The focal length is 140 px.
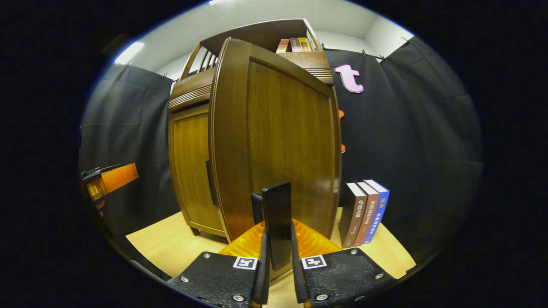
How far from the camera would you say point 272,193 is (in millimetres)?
111

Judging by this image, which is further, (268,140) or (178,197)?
(178,197)

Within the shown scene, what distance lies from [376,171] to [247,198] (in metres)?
0.896

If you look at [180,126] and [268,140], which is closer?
[268,140]

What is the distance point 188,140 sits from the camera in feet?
1.251

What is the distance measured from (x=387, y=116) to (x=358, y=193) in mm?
738

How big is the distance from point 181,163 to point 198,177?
0.314 feet

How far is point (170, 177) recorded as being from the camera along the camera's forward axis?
1017 mm

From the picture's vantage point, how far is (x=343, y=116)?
0.743 metres

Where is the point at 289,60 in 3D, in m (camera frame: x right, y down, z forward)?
(0.041, -0.316, 0.296)

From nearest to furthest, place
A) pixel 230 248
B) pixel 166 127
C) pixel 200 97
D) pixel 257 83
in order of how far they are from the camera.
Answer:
pixel 230 248, pixel 257 83, pixel 200 97, pixel 166 127

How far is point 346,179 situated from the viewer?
773mm

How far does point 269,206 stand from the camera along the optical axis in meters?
0.109

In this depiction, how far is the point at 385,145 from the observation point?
2.244ft

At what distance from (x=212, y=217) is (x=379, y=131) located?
1039mm

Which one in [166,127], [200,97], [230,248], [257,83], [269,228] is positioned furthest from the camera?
[166,127]

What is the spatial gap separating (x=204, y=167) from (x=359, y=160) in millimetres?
832

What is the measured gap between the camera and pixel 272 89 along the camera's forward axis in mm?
178

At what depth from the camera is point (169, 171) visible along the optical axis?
1.021 meters

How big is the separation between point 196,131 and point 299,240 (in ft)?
1.384

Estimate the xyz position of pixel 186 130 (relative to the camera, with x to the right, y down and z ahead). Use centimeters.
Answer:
(-29.7, -10.1, 37.9)

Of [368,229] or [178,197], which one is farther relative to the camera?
[178,197]

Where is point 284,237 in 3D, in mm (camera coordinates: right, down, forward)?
(9, 91, 116)
